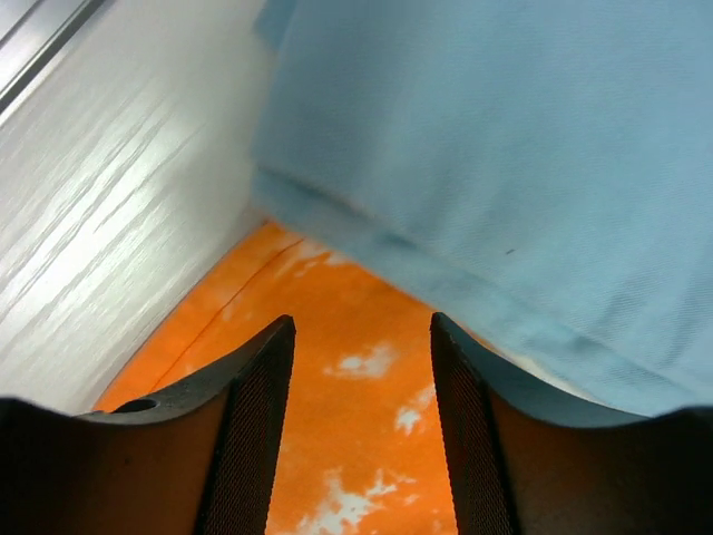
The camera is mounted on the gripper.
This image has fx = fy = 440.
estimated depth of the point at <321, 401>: 20.4 cm.
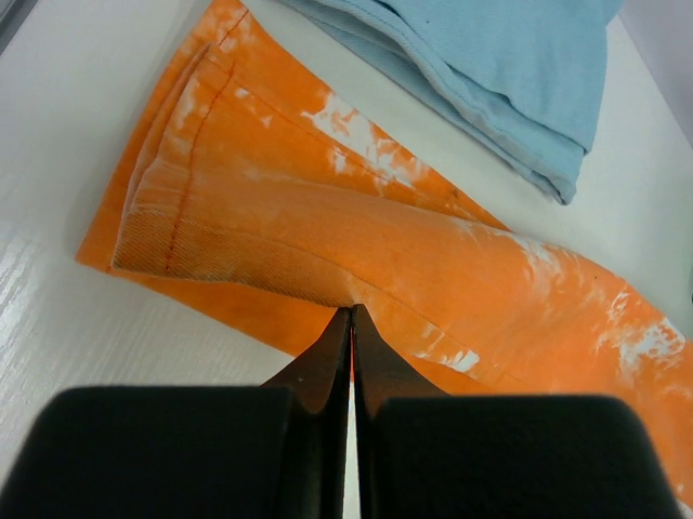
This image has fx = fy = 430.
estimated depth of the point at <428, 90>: 28.0 cm.
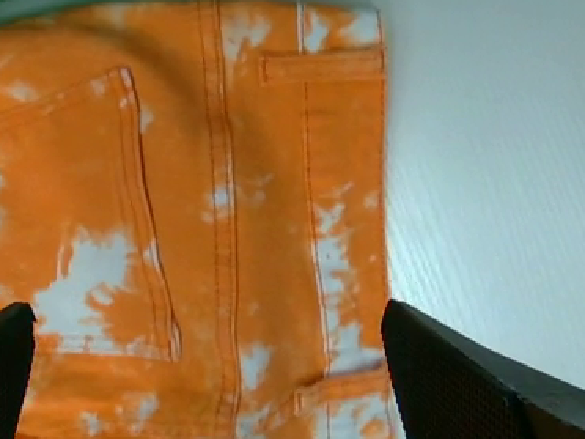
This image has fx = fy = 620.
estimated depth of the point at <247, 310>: 32.0 cm.
